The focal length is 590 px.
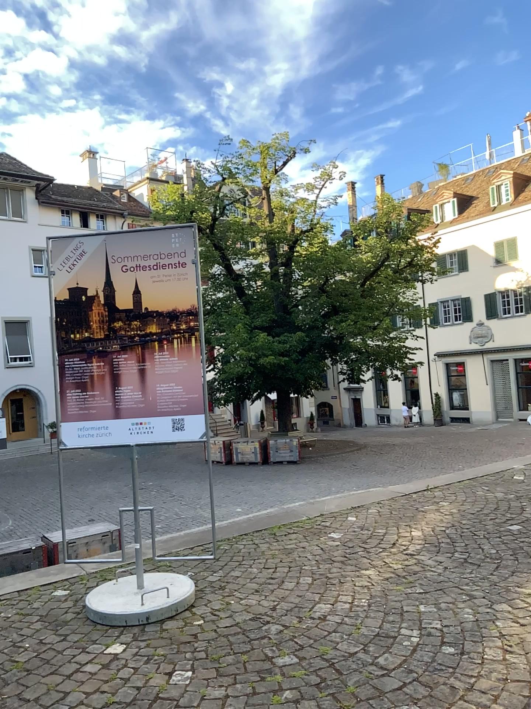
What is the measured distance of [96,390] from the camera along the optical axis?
3621 millimetres

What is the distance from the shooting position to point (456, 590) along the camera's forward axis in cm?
342

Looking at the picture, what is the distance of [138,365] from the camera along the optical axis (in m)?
3.61

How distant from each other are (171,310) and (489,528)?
2.96 m

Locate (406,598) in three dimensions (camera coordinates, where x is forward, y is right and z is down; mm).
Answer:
(3346, 804, 1419)

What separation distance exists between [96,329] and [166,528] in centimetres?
190

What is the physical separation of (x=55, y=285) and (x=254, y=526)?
2.50 meters

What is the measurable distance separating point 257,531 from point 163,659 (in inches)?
79.0

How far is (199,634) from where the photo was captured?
3.05m

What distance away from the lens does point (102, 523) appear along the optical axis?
4.91 m

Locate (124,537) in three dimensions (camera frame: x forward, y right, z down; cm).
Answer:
(459, -108, 147)

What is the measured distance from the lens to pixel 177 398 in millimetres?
3598

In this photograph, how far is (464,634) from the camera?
9.47ft

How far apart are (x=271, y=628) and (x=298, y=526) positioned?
5.90 feet

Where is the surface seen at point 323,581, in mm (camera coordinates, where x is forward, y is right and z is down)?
(3676, 368, 1456)

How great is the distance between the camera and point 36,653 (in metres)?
2.94

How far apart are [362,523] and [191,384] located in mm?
2155

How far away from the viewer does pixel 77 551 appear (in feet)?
14.4
